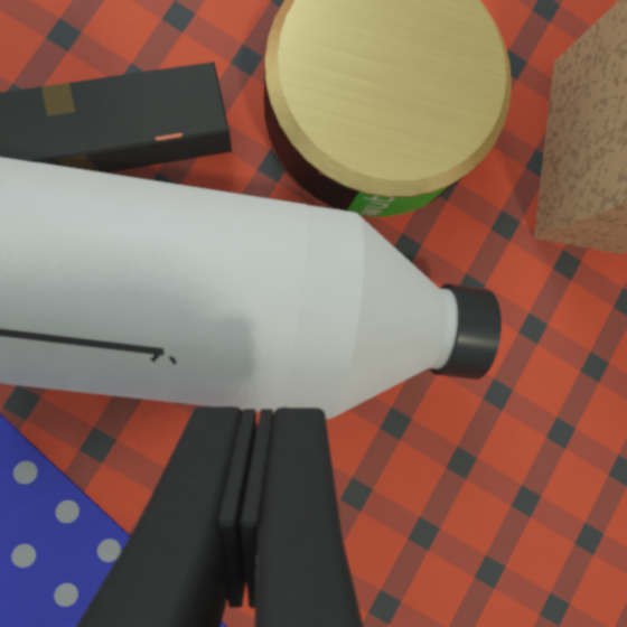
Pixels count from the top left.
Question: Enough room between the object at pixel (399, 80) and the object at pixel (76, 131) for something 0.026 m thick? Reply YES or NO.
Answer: NO.

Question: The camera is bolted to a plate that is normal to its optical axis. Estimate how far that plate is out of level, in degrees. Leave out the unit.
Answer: 8

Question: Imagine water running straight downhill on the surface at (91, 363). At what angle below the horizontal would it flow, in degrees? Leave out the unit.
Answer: 42

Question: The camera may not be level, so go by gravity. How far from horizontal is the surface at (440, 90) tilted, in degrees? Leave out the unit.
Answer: 0

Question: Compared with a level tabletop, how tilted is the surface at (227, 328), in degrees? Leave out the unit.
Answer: 16

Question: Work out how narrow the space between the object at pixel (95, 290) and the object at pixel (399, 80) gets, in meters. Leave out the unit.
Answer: 0.010

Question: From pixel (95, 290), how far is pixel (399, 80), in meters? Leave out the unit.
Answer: 0.116

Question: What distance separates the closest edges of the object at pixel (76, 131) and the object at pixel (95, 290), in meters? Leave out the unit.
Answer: 0.006

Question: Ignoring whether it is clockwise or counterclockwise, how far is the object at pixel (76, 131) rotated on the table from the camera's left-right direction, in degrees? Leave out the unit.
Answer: 12

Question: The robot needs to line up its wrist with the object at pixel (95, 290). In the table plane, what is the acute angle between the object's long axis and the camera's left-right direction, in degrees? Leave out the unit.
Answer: 7

